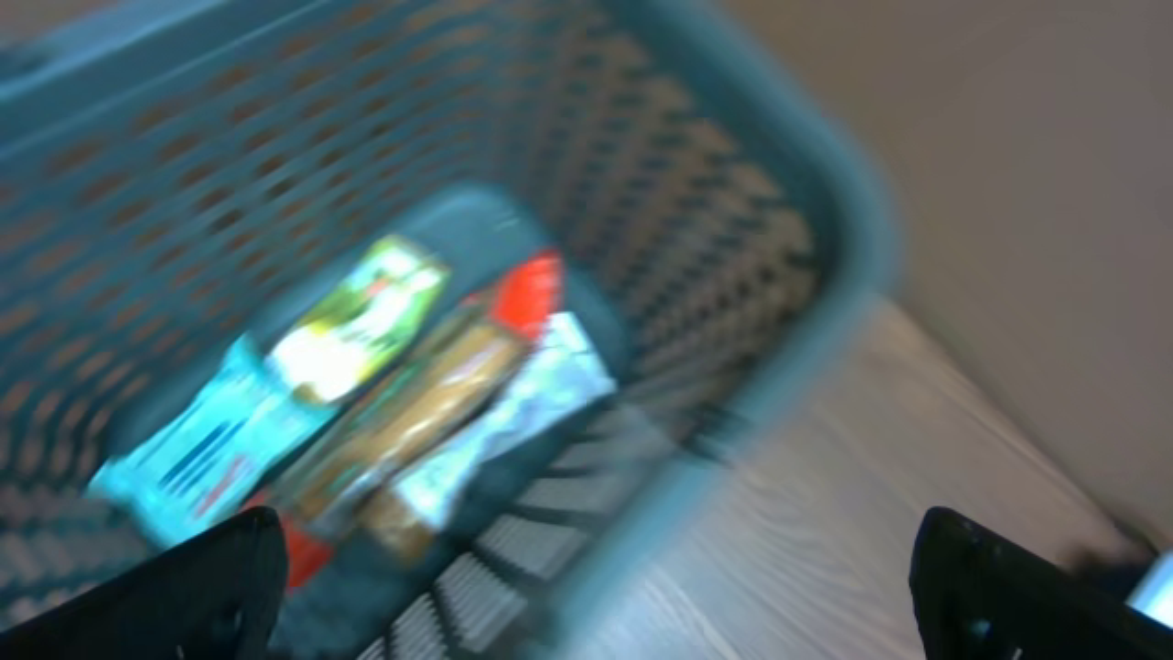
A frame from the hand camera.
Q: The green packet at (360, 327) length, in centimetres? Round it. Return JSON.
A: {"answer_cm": 14}
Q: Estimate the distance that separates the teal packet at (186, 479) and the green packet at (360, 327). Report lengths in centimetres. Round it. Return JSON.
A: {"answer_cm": 14}
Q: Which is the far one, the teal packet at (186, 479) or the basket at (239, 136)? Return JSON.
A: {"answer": "teal packet"}
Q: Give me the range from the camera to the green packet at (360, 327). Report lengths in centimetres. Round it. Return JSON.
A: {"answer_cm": 43}
